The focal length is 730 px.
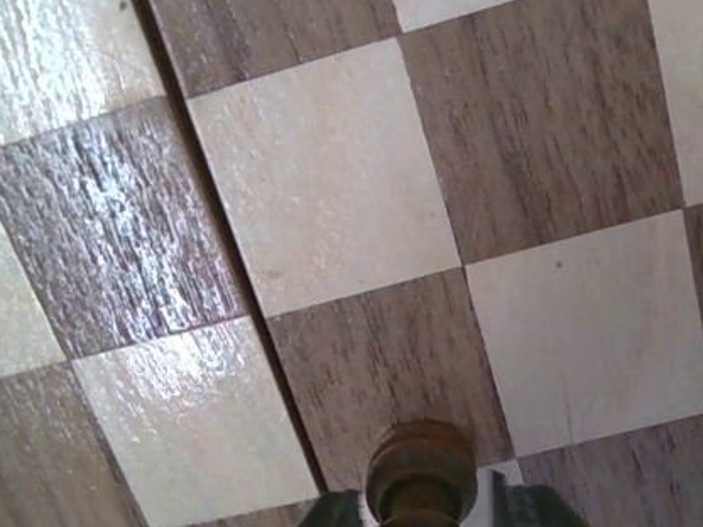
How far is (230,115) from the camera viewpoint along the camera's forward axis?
0.094 metres

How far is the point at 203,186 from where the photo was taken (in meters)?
0.098

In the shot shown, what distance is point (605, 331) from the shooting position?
0.317ft

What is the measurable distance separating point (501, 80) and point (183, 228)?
0.151 ft

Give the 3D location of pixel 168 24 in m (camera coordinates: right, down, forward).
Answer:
(-0.022, -0.029, 0.092)

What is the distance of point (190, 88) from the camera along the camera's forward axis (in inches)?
3.69

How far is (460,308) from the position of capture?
0.322 ft

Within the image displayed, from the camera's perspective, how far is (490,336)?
0.099m

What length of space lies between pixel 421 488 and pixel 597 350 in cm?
3.1

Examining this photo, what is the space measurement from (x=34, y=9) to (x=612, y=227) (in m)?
0.077

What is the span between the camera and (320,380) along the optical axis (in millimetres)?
104

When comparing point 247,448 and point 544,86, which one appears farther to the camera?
point 247,448

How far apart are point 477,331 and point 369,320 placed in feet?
0.049

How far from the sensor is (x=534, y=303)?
9.7 cm

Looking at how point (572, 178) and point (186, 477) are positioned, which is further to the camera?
point (186, 477)

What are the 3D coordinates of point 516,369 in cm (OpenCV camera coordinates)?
(2.3, 1.5, 10.0)

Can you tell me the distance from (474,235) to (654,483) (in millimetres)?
47

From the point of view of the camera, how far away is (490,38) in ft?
0.286

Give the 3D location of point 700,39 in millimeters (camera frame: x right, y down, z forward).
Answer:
(42, -27, 84)
